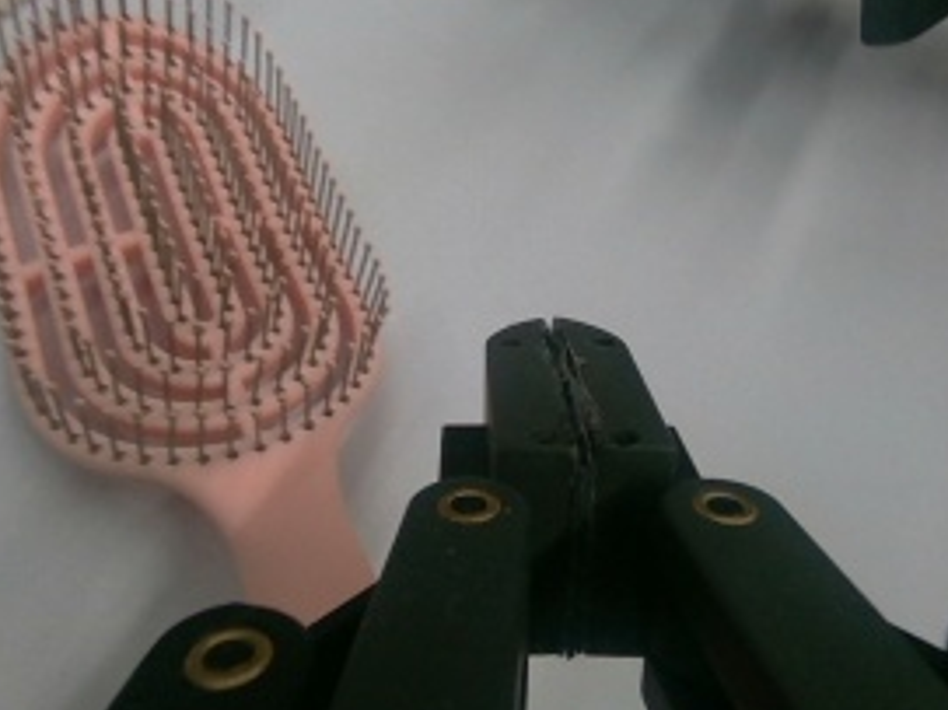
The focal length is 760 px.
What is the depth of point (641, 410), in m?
0.084
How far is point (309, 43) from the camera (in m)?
0.231
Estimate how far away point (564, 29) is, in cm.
26.8
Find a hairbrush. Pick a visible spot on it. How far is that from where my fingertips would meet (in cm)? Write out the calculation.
Where the fingertips would meet: pixel (547, 386), depth ≈ 11.4 cm
Hairbrush: pixel (190, 295), depth ≈ 15.8 cm
Forward = object depth − fingertip depth = 15.8 − 11.4 = 4.4 cm
Right of the fingertips ≈ -7.0 cm
Down from the fingertips ≈ -1.6 cm
Total distance = √(forward² + right² + down²) = √(4.4² + (-7.0)² + (-1.6)²) = 8.4 cm
